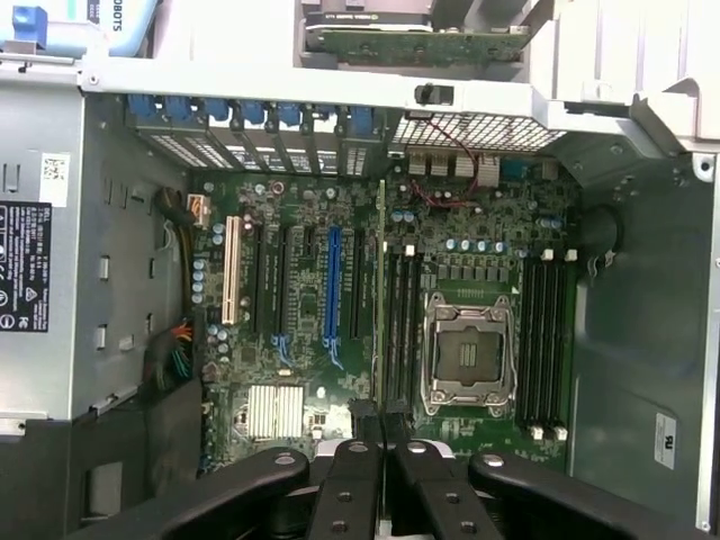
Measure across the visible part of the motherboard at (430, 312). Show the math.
True size ~ 31.0 cm
Endpoints: (197, 313), (571, 312)
Size in the image = sqrt((571 - 197)**2 + (313 - 312)**2) = 374 px
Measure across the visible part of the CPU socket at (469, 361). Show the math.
True size ~ 8.3 cm
Endpoints: (469, 306), (469, 405)
Size in the image = 405 - 306 = 99 px
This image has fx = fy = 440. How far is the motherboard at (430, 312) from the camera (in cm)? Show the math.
Depth = focal length * true size / size in the image = 440 * 31.0 / 374 = 36.5 cm
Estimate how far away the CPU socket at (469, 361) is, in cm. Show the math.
Depth = focal length * true size / size in the image = 440 * 8.3 / 99 = 36.9 cm
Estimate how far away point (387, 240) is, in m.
0.367
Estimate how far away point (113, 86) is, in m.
0.212
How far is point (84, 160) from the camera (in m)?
0.220
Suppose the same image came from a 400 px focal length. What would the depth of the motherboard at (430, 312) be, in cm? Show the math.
Depth = focal length * true size / size in the image = 400 * 31.0 / 374 = 33.2 cm
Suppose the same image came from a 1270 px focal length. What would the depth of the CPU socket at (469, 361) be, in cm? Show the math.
Depth = focal length * true size / size in the image = 1270 * 8.3 / 99 = 106.5 cm
